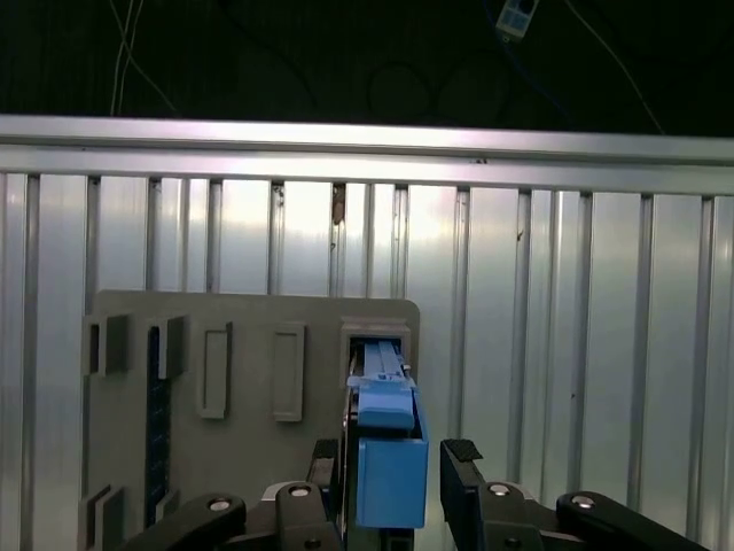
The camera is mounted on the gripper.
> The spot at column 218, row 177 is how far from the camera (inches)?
11.6 in
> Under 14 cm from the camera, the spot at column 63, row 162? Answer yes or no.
no
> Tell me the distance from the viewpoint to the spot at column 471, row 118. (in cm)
112.8 cm
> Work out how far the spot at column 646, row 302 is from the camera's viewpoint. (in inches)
11.6 in
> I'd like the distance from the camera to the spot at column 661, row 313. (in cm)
29.5 cm
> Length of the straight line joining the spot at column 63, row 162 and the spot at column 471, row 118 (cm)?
100.8 cm
